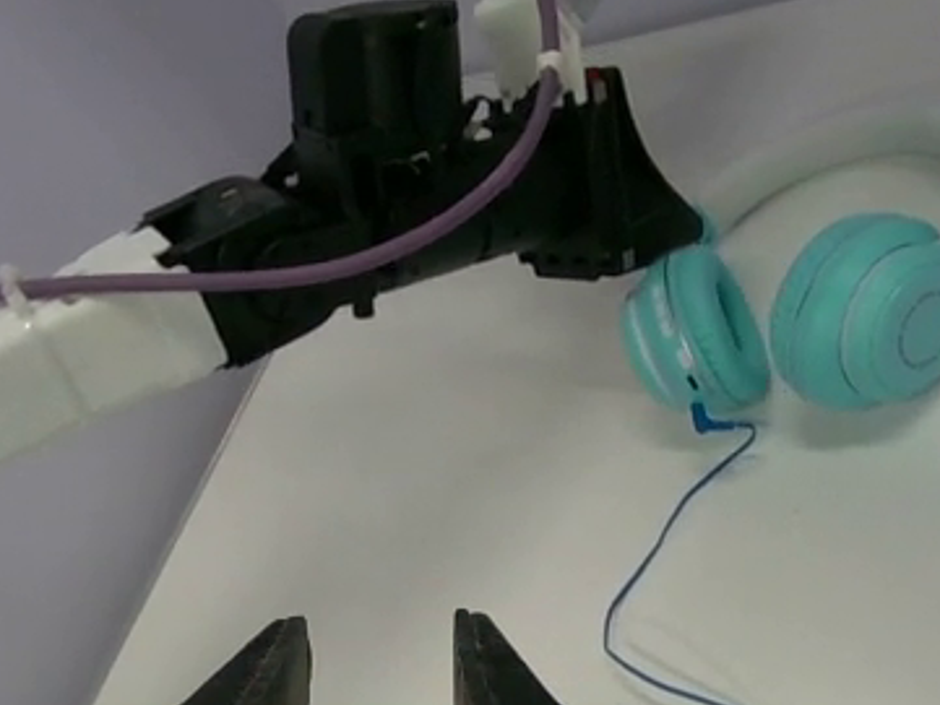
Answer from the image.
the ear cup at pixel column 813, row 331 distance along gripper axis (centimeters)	25
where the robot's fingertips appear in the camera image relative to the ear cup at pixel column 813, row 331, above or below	below
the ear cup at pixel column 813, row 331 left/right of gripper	right
